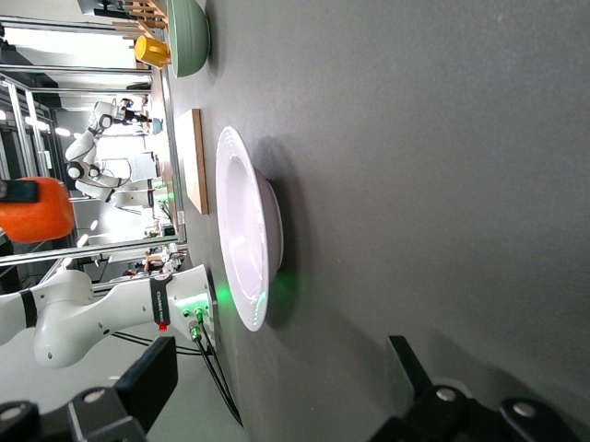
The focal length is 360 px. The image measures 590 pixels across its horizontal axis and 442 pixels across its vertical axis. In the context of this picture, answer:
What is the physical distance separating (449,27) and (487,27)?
0.018 meters

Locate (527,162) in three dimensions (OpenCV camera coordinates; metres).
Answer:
(0.077, -0.020, 0.119)

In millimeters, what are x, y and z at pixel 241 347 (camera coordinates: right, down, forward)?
(-101, 223, 634)

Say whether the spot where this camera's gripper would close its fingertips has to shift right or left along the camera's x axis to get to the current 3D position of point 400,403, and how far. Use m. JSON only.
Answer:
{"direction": "right", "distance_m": 0.047}

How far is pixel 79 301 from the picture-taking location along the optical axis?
2.795 ft

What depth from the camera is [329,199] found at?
9.96 inches

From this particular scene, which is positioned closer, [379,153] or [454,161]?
[454,161]

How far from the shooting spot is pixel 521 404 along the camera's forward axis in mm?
95

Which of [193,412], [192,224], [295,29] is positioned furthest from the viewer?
[192,224]

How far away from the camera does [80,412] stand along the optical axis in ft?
0.327

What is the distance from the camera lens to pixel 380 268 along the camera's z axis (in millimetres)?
206

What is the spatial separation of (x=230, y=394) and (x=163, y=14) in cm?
101.8

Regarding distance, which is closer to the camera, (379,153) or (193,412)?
(379,153)

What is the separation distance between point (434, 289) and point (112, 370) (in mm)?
1003

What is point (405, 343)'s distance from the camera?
0.445 ft

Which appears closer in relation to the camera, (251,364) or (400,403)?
(400,403)

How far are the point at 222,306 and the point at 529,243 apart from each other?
73.9 cm

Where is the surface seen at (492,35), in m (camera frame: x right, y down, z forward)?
(0.069, -0.066, 0.125)

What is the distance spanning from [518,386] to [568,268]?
51 millimetres

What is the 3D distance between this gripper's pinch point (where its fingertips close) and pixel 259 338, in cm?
34.9

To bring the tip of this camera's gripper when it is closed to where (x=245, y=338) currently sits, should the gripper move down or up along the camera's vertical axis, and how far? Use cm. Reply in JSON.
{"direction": "down", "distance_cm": 13.0}

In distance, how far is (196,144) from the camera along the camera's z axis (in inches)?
31.34

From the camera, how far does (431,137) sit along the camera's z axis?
0.515 ft

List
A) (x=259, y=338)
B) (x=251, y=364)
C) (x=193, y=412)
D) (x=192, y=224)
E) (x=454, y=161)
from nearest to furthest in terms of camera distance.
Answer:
(x=454, y=161) < (x=259, y=338) < (x=251, y=364) < (x=193, y=412) < (x=192, y=224)

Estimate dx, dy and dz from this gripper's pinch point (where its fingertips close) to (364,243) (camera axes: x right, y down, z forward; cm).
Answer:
(5.1, -4.7, 5.4)

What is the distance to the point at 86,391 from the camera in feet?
0.354

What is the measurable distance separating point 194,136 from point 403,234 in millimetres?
696
